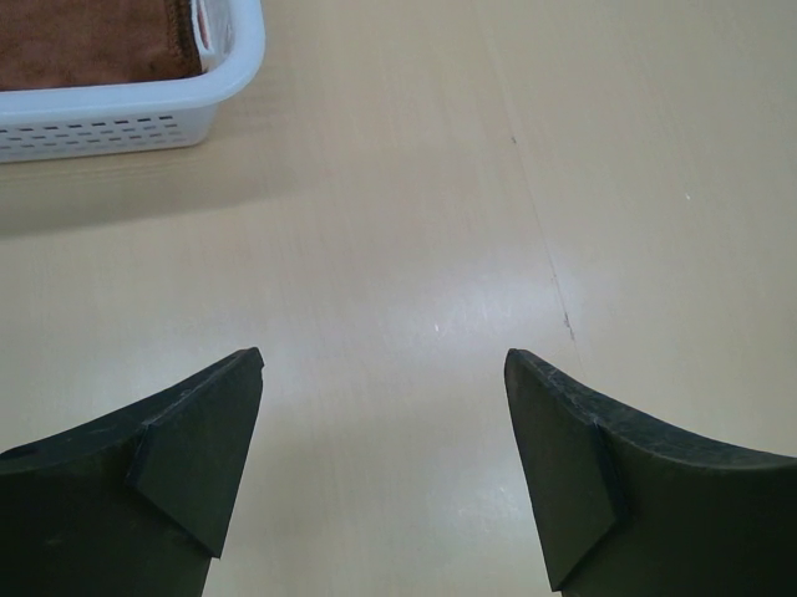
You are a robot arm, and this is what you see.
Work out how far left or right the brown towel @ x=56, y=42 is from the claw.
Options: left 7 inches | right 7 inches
left 7 inches
